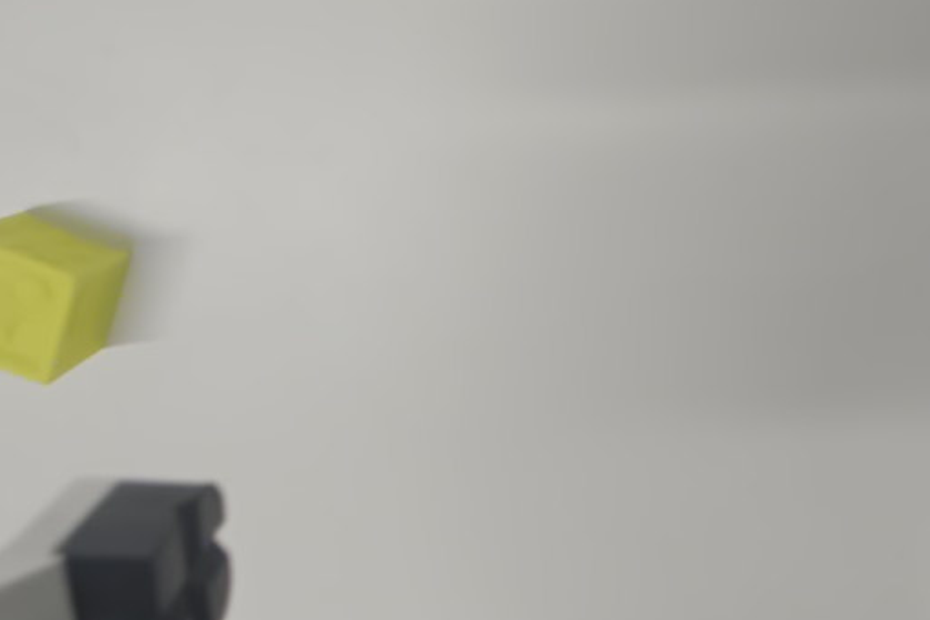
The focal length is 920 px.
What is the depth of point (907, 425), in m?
0.482
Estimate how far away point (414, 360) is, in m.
0.466
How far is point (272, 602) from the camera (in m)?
0.490
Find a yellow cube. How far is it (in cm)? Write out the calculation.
Location: (61, 278)
Edges: (63, 230), (63, 371)
Span in pixels = 371 - 230 = 141 px
True span: about 6.7 cm
Distance = focal length * true span / span in pixels = 920 * 6.7 / 141 = 43.7 cm
